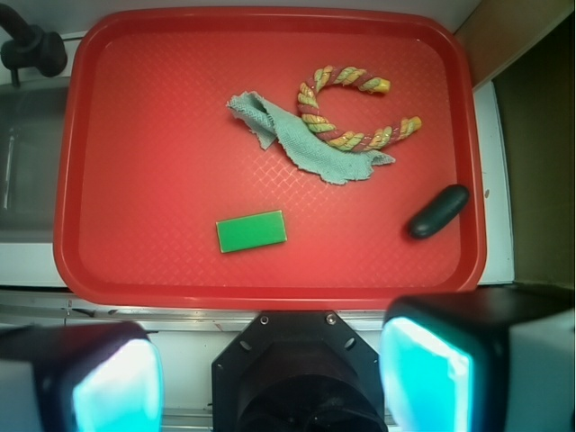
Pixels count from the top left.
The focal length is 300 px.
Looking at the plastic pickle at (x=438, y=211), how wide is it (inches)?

Maybe 1.0 inches.

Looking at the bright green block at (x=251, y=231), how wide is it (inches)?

Maybe 1.2 inches.

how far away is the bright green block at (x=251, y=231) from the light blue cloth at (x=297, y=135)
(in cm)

I'd say 10.2 centimetres.

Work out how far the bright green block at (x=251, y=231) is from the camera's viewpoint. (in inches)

I'd say 11.0 inches.

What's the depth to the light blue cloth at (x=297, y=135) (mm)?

Roughly 283 millimetres from the viewpoint.

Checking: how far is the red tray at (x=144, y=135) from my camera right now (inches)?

Around 11.6 inches.

